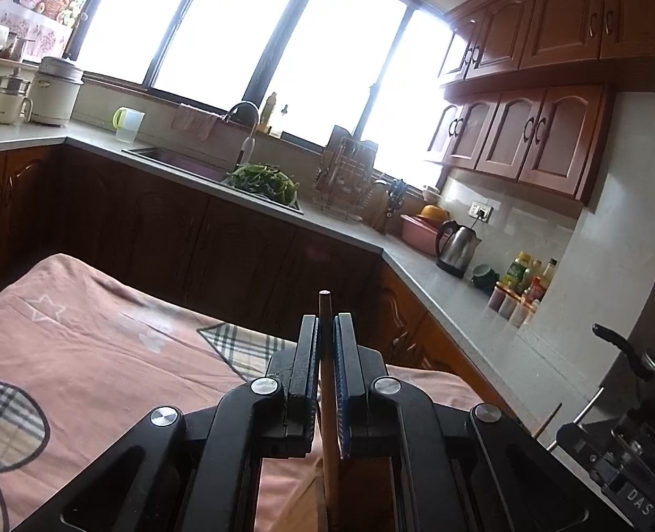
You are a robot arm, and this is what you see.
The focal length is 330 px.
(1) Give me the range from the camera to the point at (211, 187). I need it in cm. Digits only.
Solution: 112.9
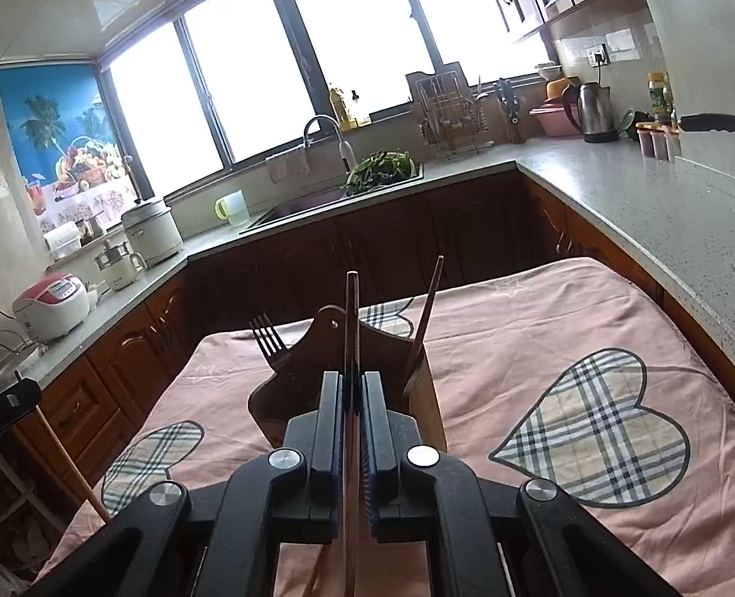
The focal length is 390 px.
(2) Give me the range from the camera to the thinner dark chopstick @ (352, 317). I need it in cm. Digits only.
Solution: 13.9
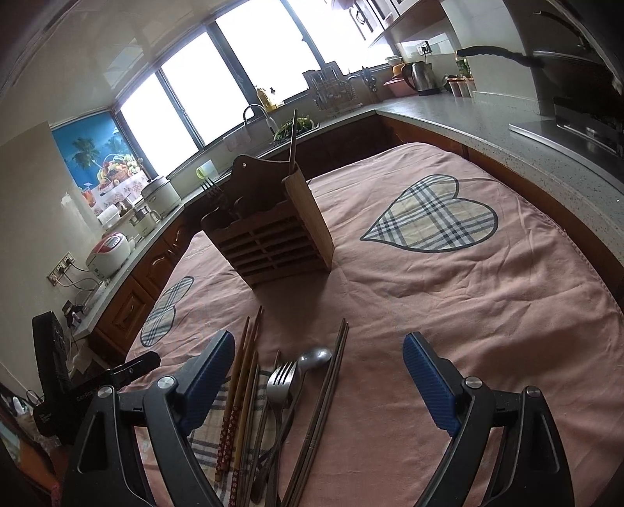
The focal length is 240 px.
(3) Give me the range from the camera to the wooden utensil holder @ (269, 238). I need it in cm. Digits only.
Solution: 30.7
